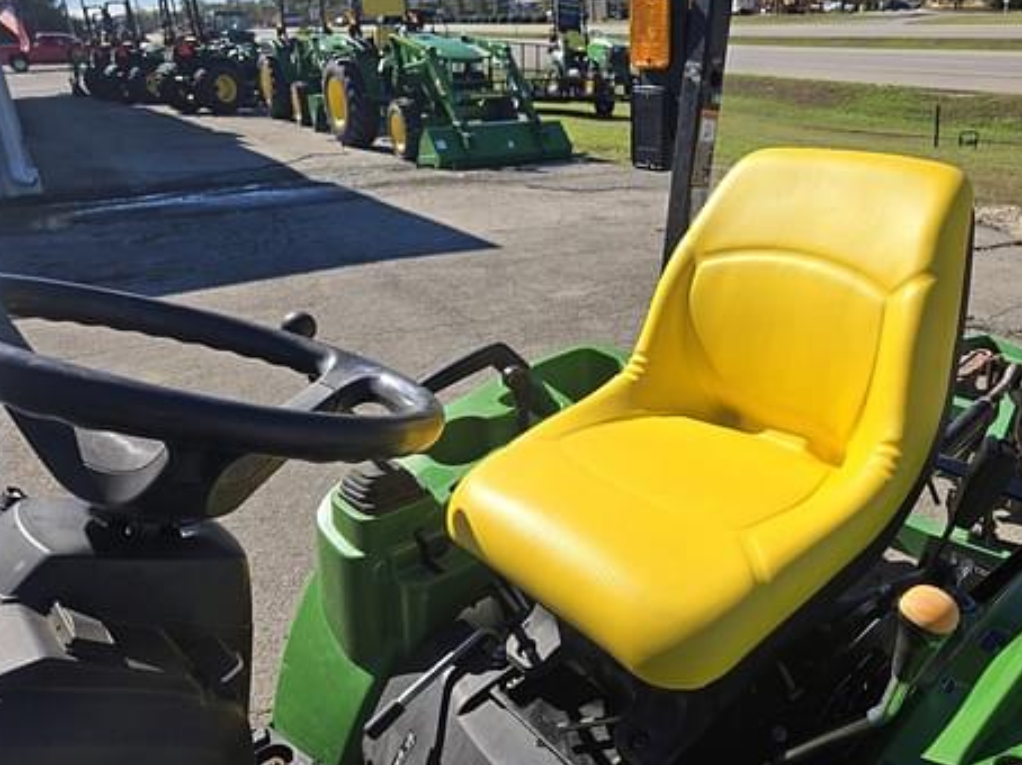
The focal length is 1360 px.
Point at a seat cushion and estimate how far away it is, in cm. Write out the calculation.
Location: (741, 419)
Endpoints: (575, 626), (948, 167)
Size in the image = √((948 - 575)² + (626 - 167)²) = 591 px
True size ≈ 56.6 cm
Depth = focal length × true size / size in the image = 1360 × 56.6 / 591 = 130.2 cm
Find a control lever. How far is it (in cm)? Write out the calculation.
Location: (903, 669)
Endpoints: (789, 763), (951, 595)
Size in the image = √((951 - 789)² + (763 - 595)²) = 233 px
True size ≈ 21.0 cm
Depth = focal length × true size / size in the image = 1360 × 21.0 / 233 = 122.6 cm
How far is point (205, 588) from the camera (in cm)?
124.0
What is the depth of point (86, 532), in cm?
122.9
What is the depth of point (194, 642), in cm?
124.5
